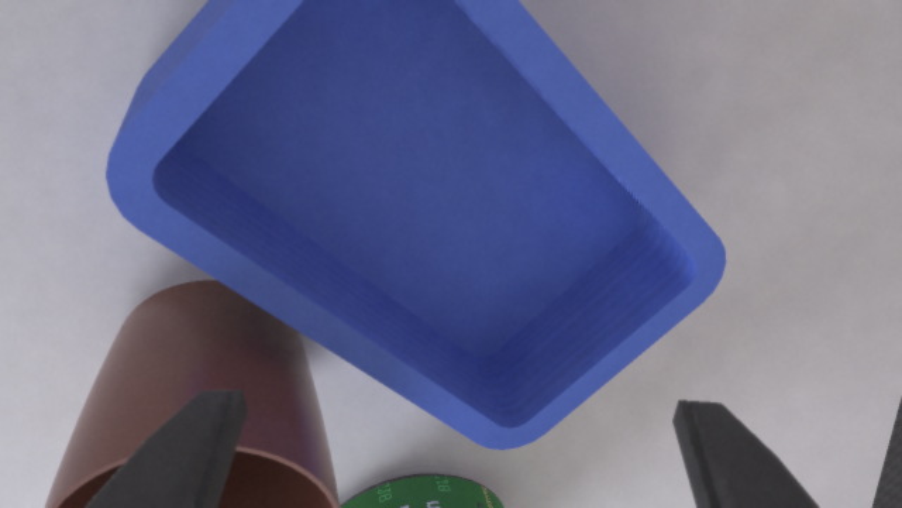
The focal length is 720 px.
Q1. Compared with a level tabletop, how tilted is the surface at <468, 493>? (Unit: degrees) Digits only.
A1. 90

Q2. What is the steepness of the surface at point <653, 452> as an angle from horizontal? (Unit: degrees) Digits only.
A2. 0

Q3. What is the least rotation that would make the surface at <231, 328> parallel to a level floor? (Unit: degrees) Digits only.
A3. 84

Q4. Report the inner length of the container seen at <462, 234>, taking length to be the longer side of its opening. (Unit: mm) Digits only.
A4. 113

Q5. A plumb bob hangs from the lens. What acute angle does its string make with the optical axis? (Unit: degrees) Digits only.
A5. 34

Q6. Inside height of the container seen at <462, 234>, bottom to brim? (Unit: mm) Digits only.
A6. 30

